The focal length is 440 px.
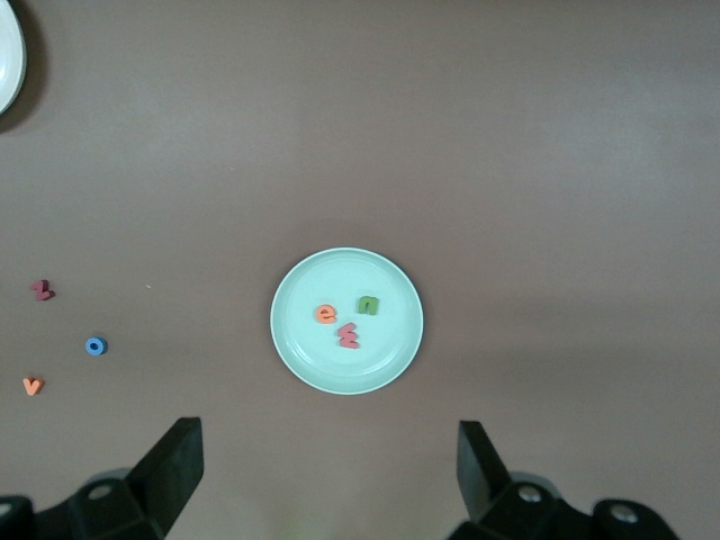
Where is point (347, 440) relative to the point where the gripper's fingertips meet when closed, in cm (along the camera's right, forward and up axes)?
(-1.2, 45.5, -18.1)

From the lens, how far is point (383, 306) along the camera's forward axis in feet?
1.895

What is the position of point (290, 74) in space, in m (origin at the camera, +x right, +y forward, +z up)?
(-0.089, 0.537, 0.244)

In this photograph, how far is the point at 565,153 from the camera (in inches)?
21.45

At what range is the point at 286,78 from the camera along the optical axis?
538 mm

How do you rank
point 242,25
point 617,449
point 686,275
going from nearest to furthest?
point 242,25, point 686,275, point 617,449

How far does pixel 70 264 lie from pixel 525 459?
2.257ft

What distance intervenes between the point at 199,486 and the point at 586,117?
2.408ft

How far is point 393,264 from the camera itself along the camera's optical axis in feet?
1.797

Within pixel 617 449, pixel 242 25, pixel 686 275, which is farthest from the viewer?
pixel 617 449

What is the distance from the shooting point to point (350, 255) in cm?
55.8

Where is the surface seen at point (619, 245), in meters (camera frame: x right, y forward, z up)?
(0.334, 0.563, 0.034)

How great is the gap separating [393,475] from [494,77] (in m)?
0.554

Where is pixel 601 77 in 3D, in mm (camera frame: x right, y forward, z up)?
(292, 528, 239)

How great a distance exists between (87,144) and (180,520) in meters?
0.553

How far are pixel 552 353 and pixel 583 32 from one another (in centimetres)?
40.7

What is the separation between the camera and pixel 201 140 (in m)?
0.553

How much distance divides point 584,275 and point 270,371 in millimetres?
442

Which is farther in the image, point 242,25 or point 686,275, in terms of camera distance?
point 686,275

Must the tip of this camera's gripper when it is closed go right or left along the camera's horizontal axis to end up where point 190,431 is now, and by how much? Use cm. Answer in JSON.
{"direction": "left", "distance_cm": 4.4}

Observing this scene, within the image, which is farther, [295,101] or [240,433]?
[240,433]

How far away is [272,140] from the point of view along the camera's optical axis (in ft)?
1.807

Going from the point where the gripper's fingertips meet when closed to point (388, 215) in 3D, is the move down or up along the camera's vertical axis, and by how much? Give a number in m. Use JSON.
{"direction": "up", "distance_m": 0.132}

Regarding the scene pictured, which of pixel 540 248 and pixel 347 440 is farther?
pixel 347 440

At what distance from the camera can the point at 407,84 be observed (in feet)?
1.757

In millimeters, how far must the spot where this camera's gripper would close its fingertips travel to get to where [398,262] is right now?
420

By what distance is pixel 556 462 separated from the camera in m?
0.615
